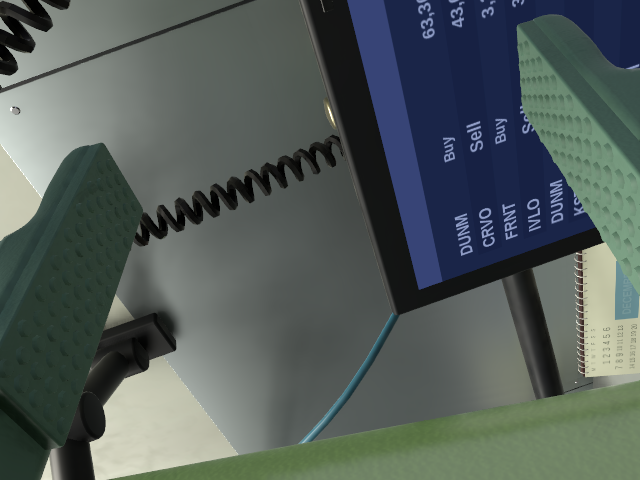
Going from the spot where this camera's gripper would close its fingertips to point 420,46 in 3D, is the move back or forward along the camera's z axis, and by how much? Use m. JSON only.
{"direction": "forward", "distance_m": 0.081}

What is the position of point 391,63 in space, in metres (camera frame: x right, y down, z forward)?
(0.027, -0.067, 0.226)

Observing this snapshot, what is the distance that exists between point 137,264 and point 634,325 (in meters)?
0.530

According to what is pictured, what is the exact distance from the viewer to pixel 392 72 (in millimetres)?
228

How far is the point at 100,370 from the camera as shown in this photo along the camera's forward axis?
0.625 metres

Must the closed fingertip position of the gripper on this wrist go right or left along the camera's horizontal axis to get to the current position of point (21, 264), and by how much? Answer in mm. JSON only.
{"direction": "left", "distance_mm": 53}

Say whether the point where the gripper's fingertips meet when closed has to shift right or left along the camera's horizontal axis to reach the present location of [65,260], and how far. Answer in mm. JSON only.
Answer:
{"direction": "left", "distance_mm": 48}

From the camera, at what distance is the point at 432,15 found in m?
0.218

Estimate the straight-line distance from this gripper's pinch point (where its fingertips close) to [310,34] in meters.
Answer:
0.085

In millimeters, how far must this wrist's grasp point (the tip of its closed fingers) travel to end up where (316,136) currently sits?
462

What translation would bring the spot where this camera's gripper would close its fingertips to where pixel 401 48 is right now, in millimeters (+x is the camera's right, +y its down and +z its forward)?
(33, -44, 80)

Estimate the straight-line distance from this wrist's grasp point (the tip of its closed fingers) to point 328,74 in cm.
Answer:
8.8

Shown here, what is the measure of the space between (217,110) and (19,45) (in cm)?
39.1

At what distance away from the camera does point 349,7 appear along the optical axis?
21.0cm

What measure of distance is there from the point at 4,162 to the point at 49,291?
1.660 ft

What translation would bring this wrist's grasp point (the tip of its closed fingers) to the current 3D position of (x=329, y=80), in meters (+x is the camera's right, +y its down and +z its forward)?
(0.006, -0.033, 0.082)

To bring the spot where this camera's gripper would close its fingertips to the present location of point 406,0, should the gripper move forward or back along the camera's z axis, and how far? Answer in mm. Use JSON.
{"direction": "forward", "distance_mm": 69}

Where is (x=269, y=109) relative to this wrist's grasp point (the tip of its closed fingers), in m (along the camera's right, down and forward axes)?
(-0.046, -0.097, 0.426)

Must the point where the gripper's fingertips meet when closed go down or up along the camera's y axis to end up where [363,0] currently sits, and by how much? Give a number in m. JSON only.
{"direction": "up", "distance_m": 0.057}

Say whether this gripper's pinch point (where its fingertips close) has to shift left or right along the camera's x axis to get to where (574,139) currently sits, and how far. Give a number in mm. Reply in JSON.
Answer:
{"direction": "right", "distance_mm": 47}
